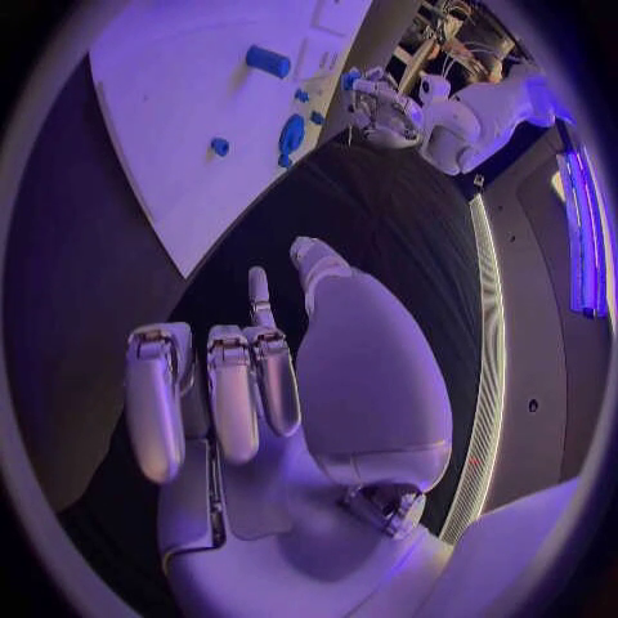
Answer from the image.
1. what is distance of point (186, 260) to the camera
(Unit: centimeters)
about 20.1 centimeters
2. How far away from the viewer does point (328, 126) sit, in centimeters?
about 36.9 centimeters
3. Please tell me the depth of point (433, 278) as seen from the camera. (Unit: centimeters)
about 99.6 centimeters
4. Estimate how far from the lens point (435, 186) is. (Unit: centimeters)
about 134.7 centimeters
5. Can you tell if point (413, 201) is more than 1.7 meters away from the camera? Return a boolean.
false
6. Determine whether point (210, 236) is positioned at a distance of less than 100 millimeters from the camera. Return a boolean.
false
